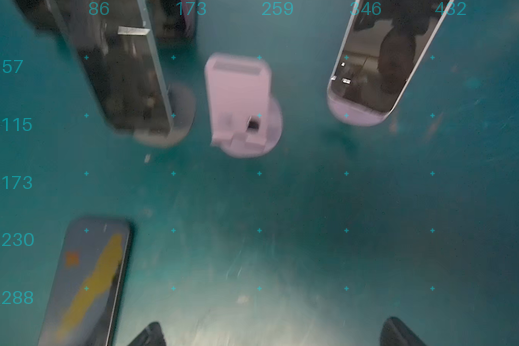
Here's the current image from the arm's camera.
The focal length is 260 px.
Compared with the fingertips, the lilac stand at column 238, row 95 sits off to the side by 25 mm to the left.
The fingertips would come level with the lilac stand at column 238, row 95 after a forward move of 195 mm.
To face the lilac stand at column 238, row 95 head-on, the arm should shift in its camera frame up.
